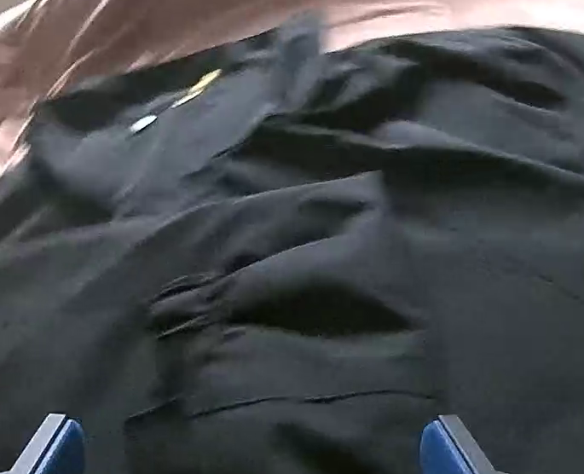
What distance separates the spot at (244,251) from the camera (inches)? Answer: 9.5 in.
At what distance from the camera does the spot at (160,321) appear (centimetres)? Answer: Looks like 23.1 cm.
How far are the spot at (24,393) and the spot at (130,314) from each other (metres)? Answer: Estimated: 0.066 m.
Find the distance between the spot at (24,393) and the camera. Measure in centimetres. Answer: Somewhere near 23.1 cm.
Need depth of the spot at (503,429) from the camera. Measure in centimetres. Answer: Roughly 15.5 cm.
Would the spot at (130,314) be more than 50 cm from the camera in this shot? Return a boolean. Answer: false
